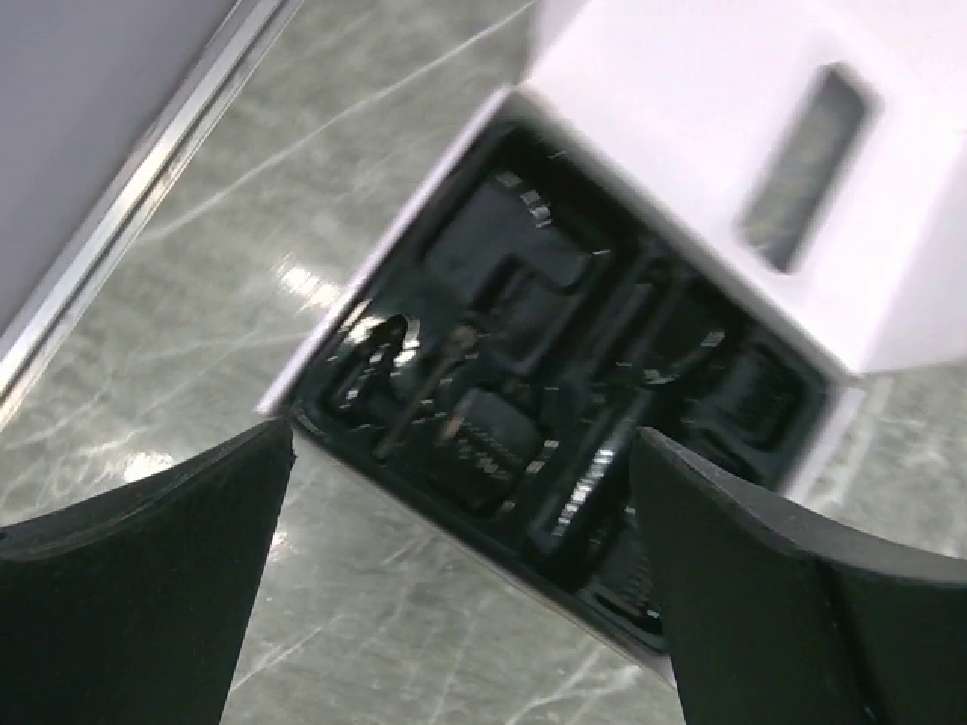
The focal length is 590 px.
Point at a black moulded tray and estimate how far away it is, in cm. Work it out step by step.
Location: (532, 325)
Endpoints: (462, 541), (670, 248)
Span in the image = √((670 − 462)² + (541 − 248)²) = 359 px
Real span ≈ 19.6 cm
Distance = focal length × real span / span in the image = 590 × 19.6 / 359 = 32.2 cm
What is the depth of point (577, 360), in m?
0.33
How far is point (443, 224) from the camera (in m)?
0.34
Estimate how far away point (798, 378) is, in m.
0.35
